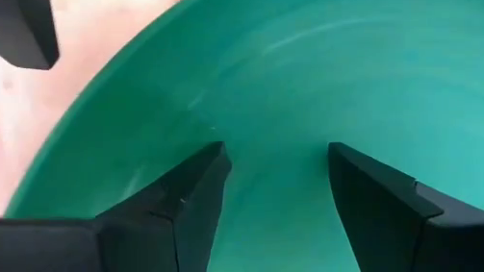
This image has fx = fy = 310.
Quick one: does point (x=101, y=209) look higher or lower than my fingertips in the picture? Lower
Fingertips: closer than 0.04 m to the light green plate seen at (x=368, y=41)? No
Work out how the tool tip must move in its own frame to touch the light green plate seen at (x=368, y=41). Right by 0.034 m, up by 0.037 m, forward by 0.022 m
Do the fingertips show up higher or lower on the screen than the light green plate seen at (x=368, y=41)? Lower
